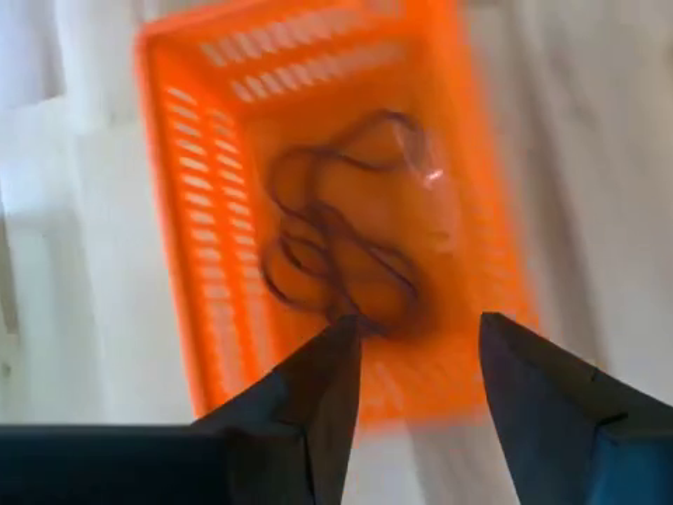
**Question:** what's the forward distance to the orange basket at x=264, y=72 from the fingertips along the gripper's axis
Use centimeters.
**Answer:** 10.6 cm.

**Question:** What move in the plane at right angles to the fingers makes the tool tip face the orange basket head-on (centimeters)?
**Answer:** 6.0 cm left; 6.3 cm up.

